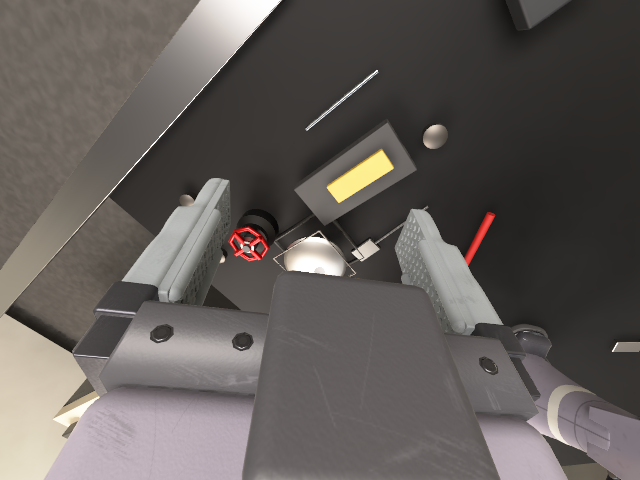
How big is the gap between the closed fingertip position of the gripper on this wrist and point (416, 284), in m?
0.061

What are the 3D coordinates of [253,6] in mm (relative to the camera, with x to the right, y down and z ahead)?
(-98, -346, 427)

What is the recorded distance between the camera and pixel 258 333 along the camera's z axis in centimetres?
6.8

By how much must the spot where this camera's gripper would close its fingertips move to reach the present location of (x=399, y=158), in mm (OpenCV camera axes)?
(139, -129, 346)

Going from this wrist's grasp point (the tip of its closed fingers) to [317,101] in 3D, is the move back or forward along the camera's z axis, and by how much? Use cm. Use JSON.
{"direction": "forward", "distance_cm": 34.3}

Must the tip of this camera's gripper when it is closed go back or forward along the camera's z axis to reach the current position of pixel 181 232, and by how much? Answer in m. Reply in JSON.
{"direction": "back", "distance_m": 0.052}

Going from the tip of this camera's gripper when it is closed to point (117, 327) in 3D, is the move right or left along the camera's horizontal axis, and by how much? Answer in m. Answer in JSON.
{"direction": "left", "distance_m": 0.052}

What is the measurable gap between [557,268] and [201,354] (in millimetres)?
776

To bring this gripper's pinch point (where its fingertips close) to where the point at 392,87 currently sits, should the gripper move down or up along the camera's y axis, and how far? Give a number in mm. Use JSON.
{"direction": "up", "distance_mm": 238}

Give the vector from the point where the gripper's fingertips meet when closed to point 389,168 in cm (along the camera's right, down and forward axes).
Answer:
(12.2, -11.2, 34.6)

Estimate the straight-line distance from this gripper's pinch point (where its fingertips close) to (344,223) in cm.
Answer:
47.5

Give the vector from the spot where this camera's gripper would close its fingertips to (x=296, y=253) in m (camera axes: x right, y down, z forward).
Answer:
(-0.049, 0.041, 0.447)

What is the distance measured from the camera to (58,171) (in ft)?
4.886

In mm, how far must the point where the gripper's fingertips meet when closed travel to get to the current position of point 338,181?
385

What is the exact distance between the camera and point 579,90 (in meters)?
0.444

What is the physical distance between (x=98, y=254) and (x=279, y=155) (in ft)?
5.910

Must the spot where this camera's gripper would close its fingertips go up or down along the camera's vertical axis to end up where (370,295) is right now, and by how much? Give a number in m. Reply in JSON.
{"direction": "down", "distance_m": 0.023}

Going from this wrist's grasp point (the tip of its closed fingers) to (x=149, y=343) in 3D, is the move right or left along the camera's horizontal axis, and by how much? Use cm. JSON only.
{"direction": "left", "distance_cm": 3.6}

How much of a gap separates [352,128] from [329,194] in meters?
0.126

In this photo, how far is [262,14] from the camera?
16.98 inches
